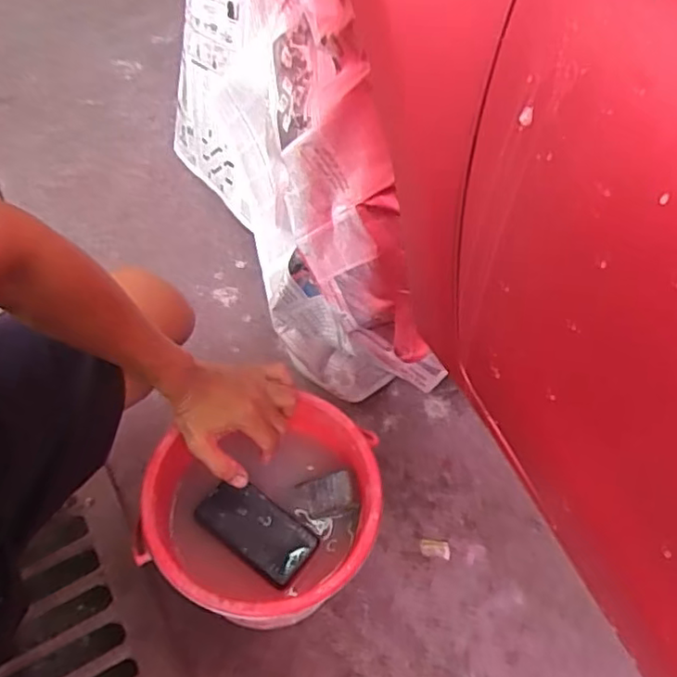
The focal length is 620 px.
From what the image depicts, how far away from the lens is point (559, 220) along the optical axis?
425 millimetres

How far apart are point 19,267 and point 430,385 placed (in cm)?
61.1

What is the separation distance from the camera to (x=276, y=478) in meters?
0.731

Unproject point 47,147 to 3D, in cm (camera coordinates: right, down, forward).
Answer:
(-58.5, -38.4, 125.6)

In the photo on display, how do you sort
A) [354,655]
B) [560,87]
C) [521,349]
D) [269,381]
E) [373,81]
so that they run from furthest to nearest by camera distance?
[354,655] > [269,381] > [373,81] > [521,349] > [560,87]

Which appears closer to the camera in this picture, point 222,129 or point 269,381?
point 269,381

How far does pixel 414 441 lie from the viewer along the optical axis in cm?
95.3

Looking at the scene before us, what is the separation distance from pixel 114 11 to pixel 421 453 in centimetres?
139.5

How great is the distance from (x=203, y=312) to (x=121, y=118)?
559mm

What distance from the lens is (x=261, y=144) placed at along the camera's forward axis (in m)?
1.024

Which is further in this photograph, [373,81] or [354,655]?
[354,655]

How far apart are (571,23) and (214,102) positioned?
0.822m

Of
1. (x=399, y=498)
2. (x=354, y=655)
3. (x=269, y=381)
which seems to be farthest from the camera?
(x=399, y=498)

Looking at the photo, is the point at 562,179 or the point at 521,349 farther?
the point at 521,349

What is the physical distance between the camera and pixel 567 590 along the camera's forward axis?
2.772 feet

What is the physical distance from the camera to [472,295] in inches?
24.00

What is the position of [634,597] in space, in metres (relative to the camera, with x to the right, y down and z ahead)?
(0.234, 0.204, 0.492)

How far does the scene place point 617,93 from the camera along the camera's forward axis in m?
0.352

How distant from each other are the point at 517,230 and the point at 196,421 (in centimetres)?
37.5

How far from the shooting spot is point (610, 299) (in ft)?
1.306

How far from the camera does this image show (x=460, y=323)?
66.9cm

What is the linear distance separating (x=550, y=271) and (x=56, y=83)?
4.465 feet

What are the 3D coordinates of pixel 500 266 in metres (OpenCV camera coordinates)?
(0.136, -0.061, 0.525)
